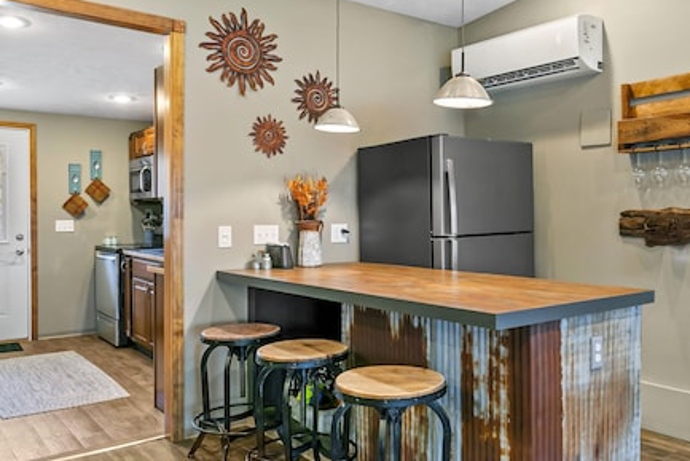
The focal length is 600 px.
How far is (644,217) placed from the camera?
3.16 meters

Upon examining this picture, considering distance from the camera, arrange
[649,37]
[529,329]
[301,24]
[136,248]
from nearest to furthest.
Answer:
[529,329] → [649,37] → [301,24] → [136,248]

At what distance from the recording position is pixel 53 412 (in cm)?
398

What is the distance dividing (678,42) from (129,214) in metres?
5.87

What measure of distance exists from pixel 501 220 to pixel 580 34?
119cm

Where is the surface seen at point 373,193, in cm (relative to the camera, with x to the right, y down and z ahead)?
(19, -24, 386)

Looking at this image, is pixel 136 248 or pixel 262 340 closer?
pixel 262 340

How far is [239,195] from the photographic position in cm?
351

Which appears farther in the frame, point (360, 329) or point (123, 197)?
point (123, 197)

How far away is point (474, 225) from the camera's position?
11.5 ft

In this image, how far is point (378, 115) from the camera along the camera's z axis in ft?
13.4

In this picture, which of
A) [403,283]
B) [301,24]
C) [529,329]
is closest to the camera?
[529,329]

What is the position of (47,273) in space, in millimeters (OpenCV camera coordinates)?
(-3082, 442, 6613)

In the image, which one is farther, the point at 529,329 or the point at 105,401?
the point at 105,401

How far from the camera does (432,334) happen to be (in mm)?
2299

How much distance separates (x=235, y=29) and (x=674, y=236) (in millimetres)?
2693

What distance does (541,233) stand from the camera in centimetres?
383

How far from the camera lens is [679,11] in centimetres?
298

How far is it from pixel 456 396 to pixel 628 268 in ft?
5.59

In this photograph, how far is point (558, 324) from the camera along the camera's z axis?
1.95 meters

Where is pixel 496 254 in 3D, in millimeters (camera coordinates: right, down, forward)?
(930, 146, 3577)

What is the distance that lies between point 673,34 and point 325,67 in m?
2.04

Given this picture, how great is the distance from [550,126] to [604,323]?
2.00 meters
